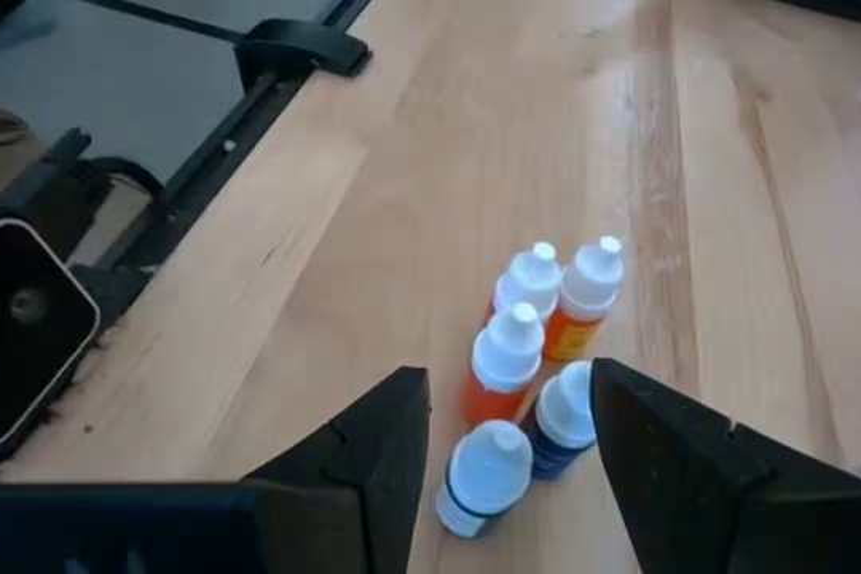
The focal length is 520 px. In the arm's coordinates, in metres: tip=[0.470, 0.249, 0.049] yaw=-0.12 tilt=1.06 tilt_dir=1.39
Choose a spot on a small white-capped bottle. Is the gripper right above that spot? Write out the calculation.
Small white-capped bottle: at (485, 480)
Going straight down, the gripper lands at: (480, 463)
Error right in the picture ≈ -0.004 m
Error up in the picture ≈ -0.018 m
Picture right, in the arm's axes = (cos(yaw), sin(yaw)) = (cos(-0.12), sin(-0.12)) = (0.993, -0.120)
Picture up, in the arm's axes = (-sin(yaw), cos(yaw)) = (0.120, 0.993)
Move = error right × picture right + error up × picture up = -0.004 × (0.993, -0.120) + (-0.018) × (0.120, 0.993) = (-0.006, -0.017) m
Goal = tip + move = (0.470, 0.249) + (-0.006, -0.017) = (0.464, 0.232) m
Distance to move = √((-0.006)² + (-0.017)²) = 0.018 m
Lined up (within 0.02 m)? 0.018 < 0.02, so yes
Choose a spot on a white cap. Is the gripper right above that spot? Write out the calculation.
White cap: at (563, 415)
Going straight down, the gripper lands at: (480, 463)
Error right in the picture ≈ 0.015 m
Error up in the picture ≈ -0.001 m
Picture right, in the arm's axes = (cos(yaw), sin(yaw)) = (cos(-0.12), sin(-0.12)) = (0.993, -0.120)
Picture up, in the arm's axes = (-sin(yaw), cos(yaw)) = (0.120, 0.993)
Move = error right × picture right + error up × picture up = 0.015 × (0.993, -0.120) + (-0.001) × (0.120, 0.993) = (0.015, -0.003) m
Goal = tip + move = (0.470, 0.249) + (0.015, -0.003) = (0.485, 0.246) m
Distance to move = √(0.015² + (-0.003)²) = 0.015 m
Lined up (within 0.02 m)? 0.015 < 0.02, so yes
